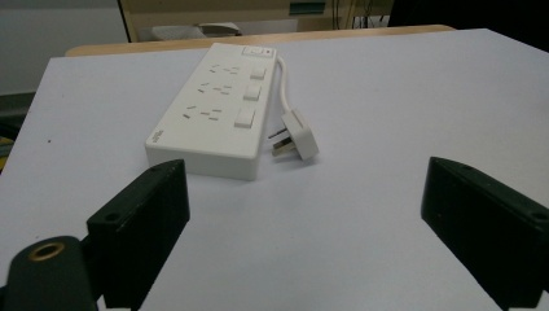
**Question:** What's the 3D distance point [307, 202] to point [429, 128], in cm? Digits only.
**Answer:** 17.9

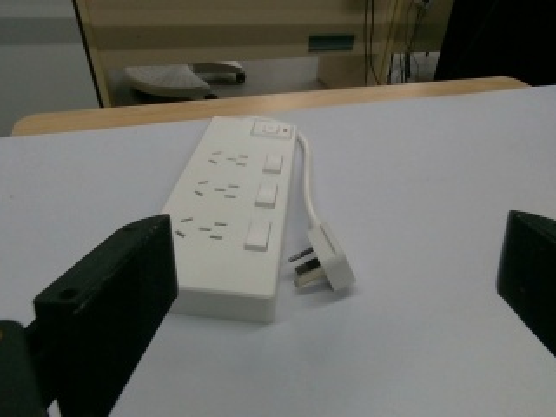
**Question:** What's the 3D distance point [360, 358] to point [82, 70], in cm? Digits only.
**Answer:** 139.9

